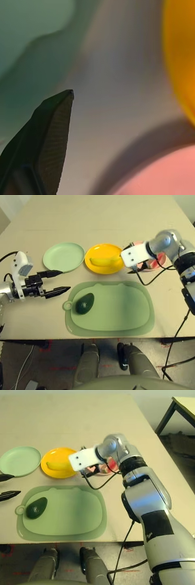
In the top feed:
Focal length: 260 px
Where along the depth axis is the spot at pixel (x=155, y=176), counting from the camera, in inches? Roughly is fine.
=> Estimated at 8 inches.
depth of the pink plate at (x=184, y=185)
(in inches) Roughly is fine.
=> It's roughly 8 inches from the lens.
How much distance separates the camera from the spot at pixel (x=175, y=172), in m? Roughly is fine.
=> 0.21 metres or so.
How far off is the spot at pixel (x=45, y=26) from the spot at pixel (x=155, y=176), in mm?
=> Approximately 137 millimetres.
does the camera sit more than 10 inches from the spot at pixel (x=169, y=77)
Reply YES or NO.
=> NO.
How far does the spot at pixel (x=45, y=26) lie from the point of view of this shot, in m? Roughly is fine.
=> It's about 0.15 metres away.
